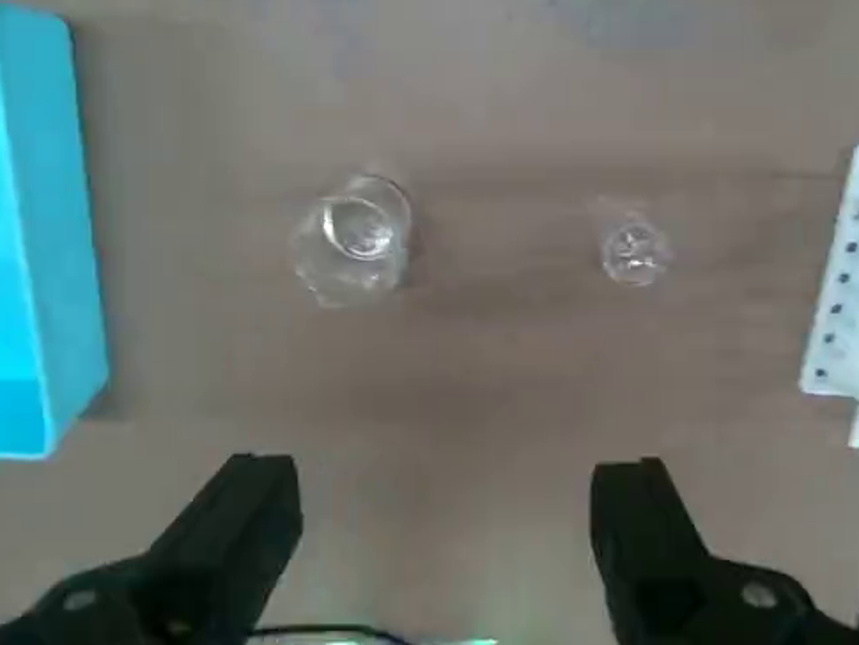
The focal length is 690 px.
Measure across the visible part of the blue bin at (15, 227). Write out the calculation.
Real span ≈ 31.9 cm
Edge pixels: (15, 7), (15, 458)
Span in pixels = 458 - 7 = 451 px
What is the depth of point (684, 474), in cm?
63.6
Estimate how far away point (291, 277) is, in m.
0.571
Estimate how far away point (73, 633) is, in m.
0.083
